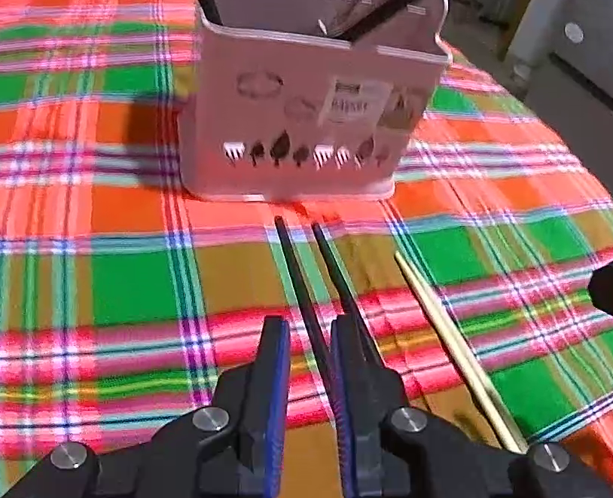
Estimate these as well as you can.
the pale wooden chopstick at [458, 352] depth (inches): 9.4
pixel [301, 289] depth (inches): 9.6
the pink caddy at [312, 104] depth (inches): 9.7
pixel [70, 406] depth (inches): 6.8
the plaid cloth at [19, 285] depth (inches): 7.9
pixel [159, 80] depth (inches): 13.2
